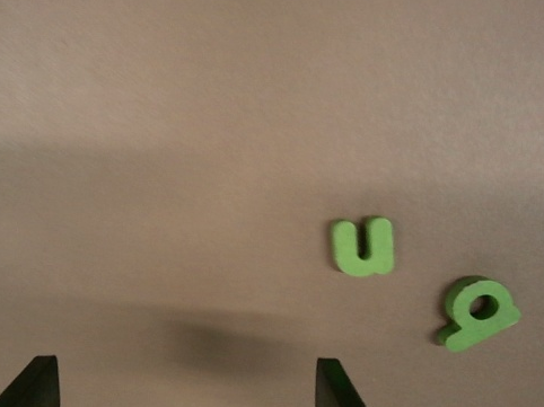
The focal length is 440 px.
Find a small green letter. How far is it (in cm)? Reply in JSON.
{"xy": [377, 260], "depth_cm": 18.1}
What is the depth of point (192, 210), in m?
0.192
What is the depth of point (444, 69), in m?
0.174
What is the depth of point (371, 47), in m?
0.176
